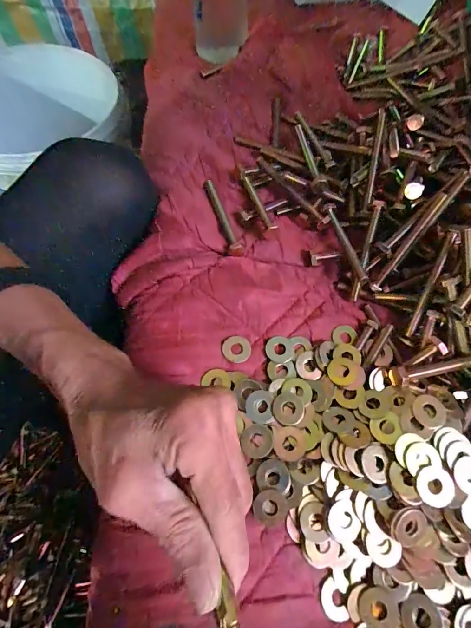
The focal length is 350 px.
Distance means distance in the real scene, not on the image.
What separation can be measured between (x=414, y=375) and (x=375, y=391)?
0.03m

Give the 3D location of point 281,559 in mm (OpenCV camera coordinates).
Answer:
(33, 171, 253)

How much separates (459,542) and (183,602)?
0.624 ft

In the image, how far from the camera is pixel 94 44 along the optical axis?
0.79 m

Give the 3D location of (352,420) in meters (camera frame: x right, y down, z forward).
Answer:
(0.092, 0.082, 0.271)

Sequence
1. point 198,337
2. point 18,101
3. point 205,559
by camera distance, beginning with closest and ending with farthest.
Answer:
point 205,559 < point 198,337 < point 18,101

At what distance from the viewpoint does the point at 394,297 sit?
0.32 m

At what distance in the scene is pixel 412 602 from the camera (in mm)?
235

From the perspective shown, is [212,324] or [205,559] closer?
[205,559]

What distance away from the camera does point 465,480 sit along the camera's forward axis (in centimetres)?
24.2

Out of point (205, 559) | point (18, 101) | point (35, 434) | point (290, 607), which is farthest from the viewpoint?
point (18, 101)

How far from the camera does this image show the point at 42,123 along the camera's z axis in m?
0.75

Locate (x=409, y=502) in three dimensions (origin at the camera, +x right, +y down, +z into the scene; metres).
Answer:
(0.119, 0.128, 0.239)

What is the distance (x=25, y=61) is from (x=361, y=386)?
0.83 meters

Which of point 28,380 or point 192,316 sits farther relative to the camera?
point 28,380

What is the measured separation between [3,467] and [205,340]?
1.628 ft

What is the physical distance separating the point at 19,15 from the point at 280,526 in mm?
995

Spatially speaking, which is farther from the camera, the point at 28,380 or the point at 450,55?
the point at 28,380

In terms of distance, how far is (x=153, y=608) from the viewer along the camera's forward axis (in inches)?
9.55

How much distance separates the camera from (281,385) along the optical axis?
0.947 feet

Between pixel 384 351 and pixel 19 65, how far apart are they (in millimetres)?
828

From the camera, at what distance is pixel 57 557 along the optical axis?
1.687ft

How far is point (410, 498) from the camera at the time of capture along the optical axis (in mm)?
240
